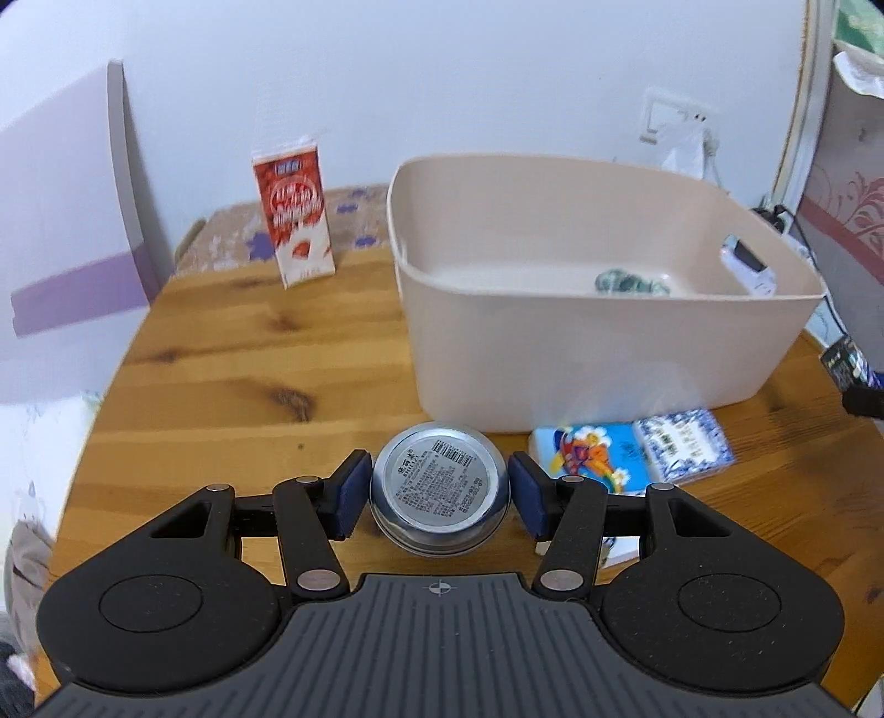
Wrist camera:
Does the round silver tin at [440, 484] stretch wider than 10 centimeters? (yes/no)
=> No
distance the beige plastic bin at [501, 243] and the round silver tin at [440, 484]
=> Roughly 27.2 centimeters
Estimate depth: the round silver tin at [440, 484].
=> Roughly 12.7 centimeters
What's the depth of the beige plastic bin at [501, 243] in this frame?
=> Roughly 35.1 centimeters
